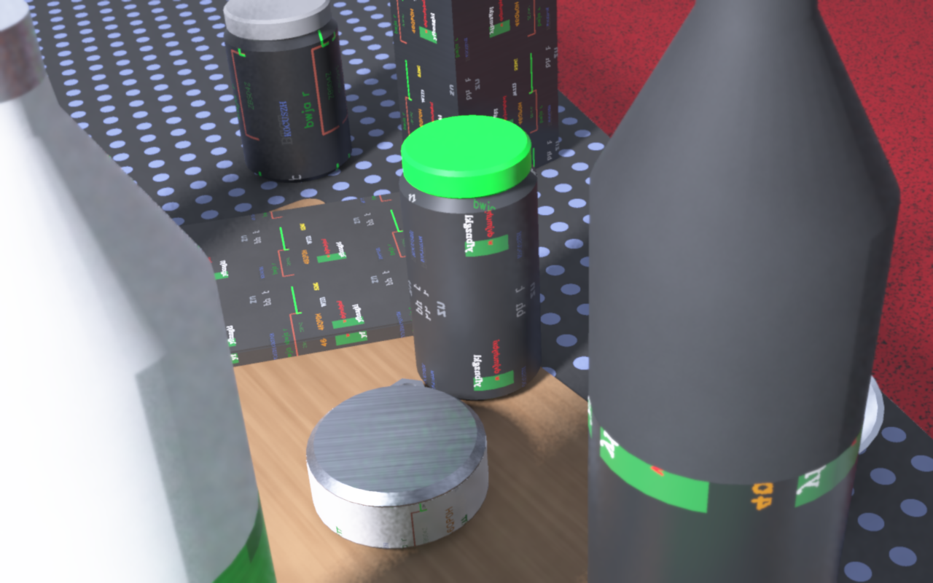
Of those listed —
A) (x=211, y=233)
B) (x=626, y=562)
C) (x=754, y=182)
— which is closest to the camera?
(x=754, y=182)

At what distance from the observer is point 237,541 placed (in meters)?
0.344

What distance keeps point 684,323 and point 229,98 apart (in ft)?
2.367

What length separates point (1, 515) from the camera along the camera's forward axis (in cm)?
29.9

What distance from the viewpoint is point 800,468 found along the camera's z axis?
1.174 feet

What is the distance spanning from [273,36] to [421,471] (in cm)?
36.8

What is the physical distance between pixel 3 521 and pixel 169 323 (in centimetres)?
6.5

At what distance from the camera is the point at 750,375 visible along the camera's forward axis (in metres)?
0.335

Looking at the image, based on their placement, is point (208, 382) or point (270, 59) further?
point (270, 59)

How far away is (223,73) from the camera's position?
1.030 metres

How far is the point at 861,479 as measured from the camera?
1.906 feet

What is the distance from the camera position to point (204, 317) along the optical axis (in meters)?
0.309

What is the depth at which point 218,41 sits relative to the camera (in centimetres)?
109.1

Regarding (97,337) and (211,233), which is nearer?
(97,337)

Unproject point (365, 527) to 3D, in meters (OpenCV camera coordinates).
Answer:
(-0.046, 0.106, 0.546)

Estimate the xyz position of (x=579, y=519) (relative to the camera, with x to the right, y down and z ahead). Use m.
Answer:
(0.053, 0.107, 0.566)

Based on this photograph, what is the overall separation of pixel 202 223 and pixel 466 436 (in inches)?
12.15
